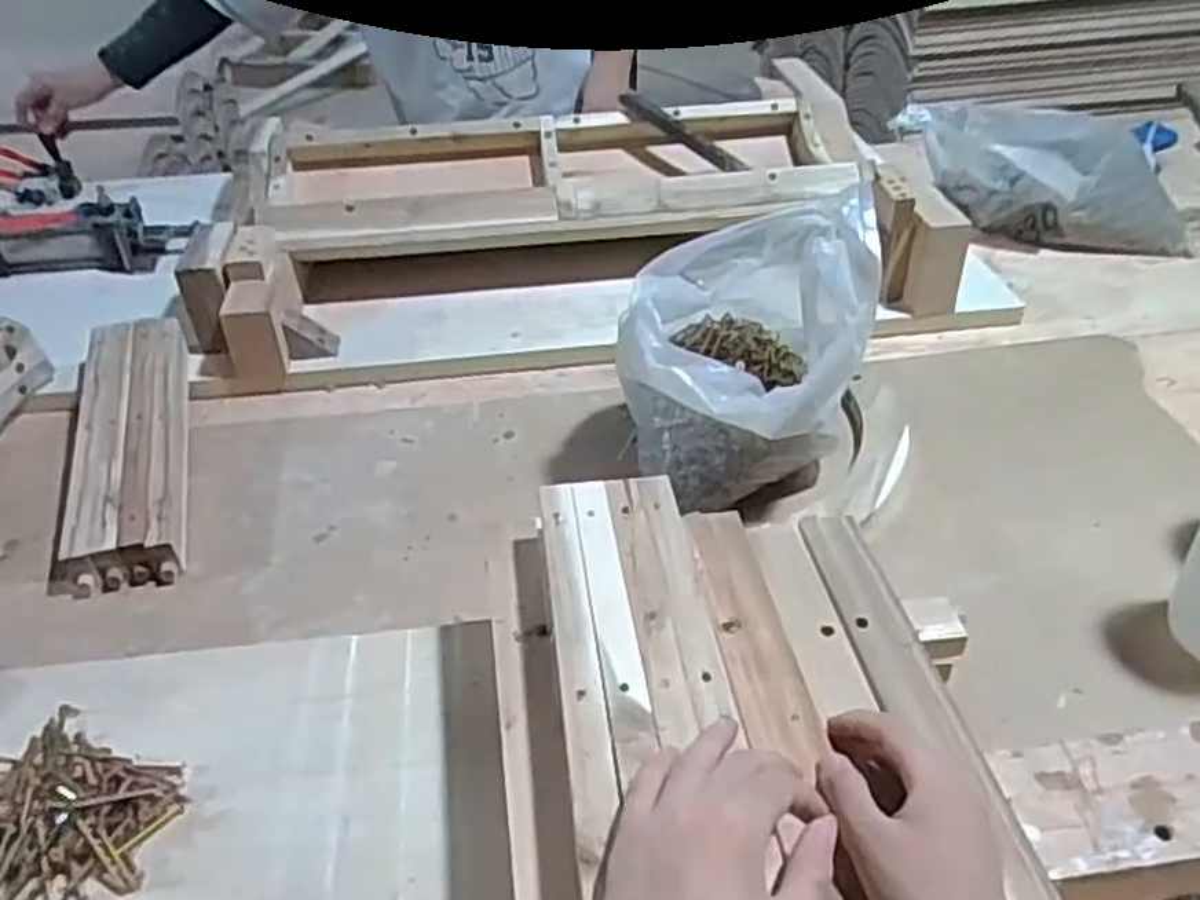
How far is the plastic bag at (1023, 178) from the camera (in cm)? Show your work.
Edge pixels: (893, 121), (1188, 254)
Physical size: about 41.7 cm
Size in the image = sqrt((1188 - 893)^2 + (254 - 121)^2) = 324 px
Focal length: about 960 px
Distance from the camera = focal length * physical size / size in the image = 960 * 41.7 / 324 = 123.6 cm
